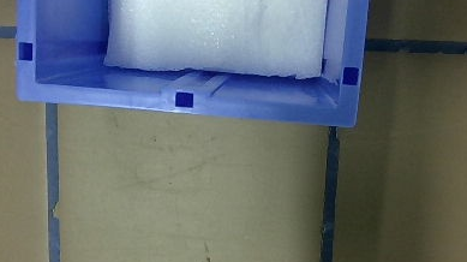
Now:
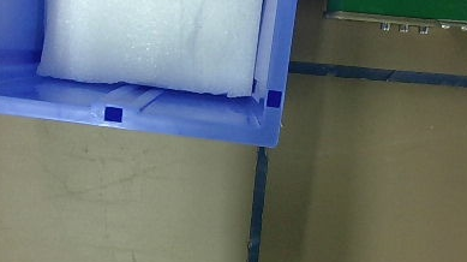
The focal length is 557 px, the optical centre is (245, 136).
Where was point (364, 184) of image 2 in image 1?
[443, 164]
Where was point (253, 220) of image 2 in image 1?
[326, 205]
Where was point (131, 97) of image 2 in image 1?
[199, 83]
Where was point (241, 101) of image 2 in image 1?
[311, 82]
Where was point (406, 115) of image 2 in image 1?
out of view
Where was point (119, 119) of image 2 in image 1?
[190, 104]
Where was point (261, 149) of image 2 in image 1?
[332, 131]
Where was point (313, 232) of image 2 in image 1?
[390, 216]
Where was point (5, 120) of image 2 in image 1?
[75, 112]
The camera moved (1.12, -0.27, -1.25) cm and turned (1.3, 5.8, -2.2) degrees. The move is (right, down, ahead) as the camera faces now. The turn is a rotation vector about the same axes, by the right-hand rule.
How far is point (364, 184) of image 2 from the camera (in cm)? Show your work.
Same point in image 1: (443, 164)
Lens distortion: small
Corrected for the turn = (443, 164) rotated by (-1.3, -5.8, 2.2) degrees = (380, 182)
Parallax in x = 380 - 364 = 16 px
Pixels from centre = 380 - 245 = 135 px
Depth = (focal length × move right - pixels from centre × move ahead) / parallax = (557 × 1.12 - 135 × (-1.25)) / 16 = (623.84 - (-168.75)) / 16 = 792.59 / 16 = 49.5 cm
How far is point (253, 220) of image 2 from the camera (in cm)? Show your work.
Same point in image 1: (326, 205)
Lens distortion: small
Corrected for the turn = (326, 205) rotated by (-1.3, -5.8, 2.2) degrees = (266, 219)
Parallax in x = 266 - 253 = 13 px
Pixels from centre = 266 - 245 = 21 px
Depth = (focal length × move right - pixels from centre × move ahead) / parallax = (557 × 1.12 - 21 × (-1.25)) / 13 = (623.84 - (-26.25)) / 13 = 650.09 / 13 = 50.0 cm
